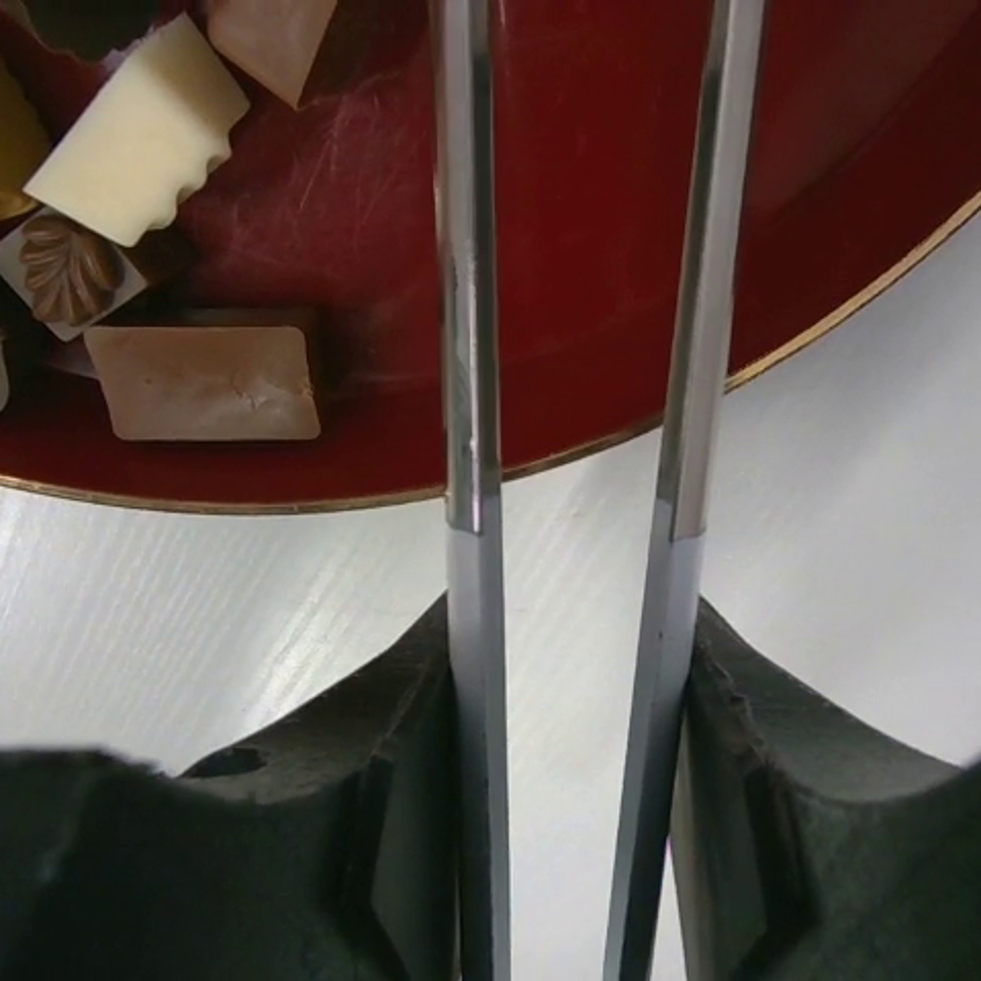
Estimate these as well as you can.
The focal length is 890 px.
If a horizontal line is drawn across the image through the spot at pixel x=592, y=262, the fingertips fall below it.
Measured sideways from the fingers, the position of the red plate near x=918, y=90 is 2 inches to the right.
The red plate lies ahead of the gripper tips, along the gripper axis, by 2 inches.
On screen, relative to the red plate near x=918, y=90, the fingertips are lower.
